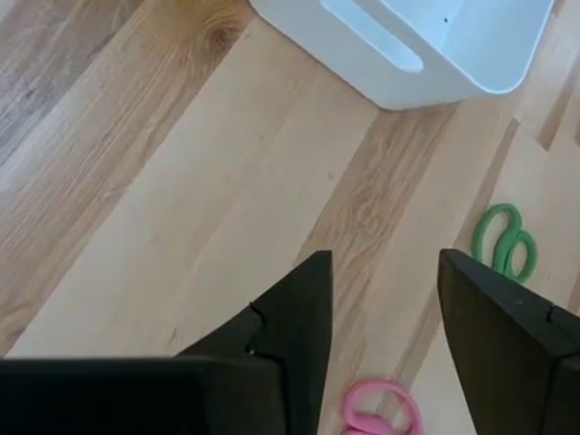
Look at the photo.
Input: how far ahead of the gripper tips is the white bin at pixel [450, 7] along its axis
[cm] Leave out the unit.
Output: 21.9
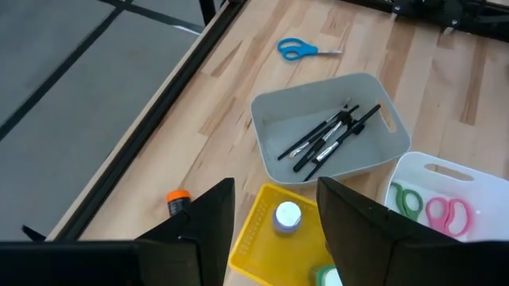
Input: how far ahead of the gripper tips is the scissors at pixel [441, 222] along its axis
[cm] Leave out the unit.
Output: 20.1
